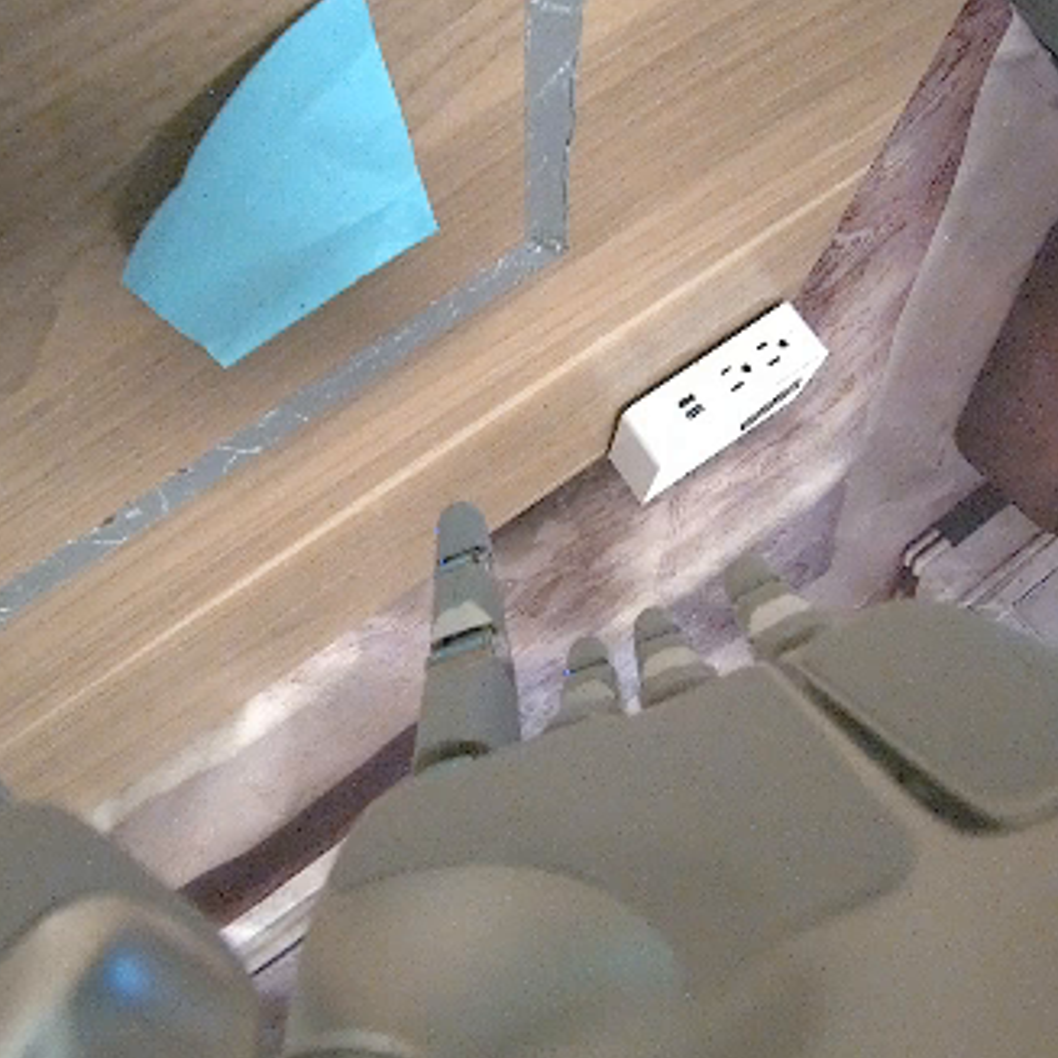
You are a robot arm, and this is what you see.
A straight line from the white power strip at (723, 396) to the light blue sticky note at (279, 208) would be 37.1cm long.
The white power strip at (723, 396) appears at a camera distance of 49.0cm.
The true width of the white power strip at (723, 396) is 5.8cm.
